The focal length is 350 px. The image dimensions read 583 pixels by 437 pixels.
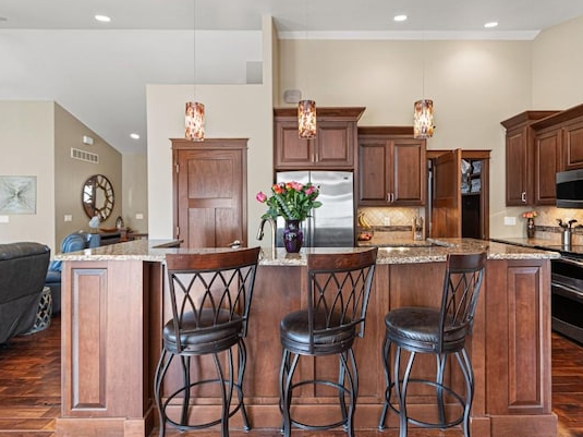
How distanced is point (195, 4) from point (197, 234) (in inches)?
106

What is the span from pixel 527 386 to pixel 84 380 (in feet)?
8.51

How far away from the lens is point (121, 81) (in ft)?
19.8

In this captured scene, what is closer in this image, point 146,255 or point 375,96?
point 146,255

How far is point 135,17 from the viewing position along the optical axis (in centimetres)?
454

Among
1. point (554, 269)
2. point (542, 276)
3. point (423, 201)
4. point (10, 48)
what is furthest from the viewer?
point (10, 48)

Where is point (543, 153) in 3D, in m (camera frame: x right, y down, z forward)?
(3.15, -0.82, 4.22)

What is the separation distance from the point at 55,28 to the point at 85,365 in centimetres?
497

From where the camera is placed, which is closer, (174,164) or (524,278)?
(524,278)

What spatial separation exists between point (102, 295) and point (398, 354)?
5.57ft

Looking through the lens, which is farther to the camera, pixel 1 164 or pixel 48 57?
pixel 1 164

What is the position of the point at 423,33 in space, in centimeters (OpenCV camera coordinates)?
(182, -255, 475)

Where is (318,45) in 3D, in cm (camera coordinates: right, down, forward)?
(38, -239, 482)

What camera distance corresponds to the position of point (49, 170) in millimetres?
6628

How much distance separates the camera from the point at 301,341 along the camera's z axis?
1689 mm

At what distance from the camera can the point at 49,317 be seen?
4029 mm

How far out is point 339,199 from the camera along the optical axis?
13.4ft

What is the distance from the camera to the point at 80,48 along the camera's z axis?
17.5 ft

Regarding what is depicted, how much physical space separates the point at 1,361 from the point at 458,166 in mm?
4822

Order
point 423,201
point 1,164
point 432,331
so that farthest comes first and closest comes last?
point 1,164 → point 423,201 → point 432,331

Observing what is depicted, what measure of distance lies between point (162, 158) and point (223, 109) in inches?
36.9

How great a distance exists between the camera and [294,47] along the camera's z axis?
4815 mm

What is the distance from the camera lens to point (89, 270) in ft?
6.75
